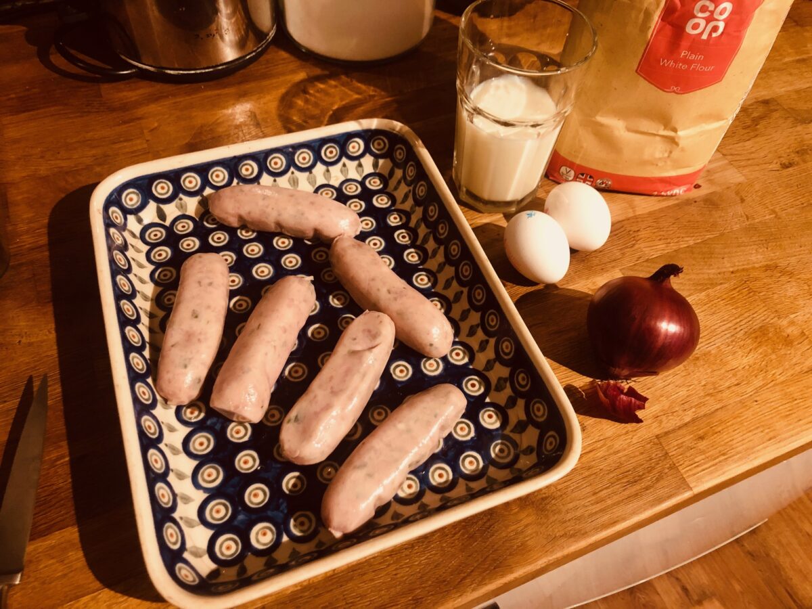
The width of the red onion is 66 mm.
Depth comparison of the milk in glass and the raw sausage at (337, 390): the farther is the milk in glass.
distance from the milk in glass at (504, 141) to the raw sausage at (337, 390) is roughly 203 mm
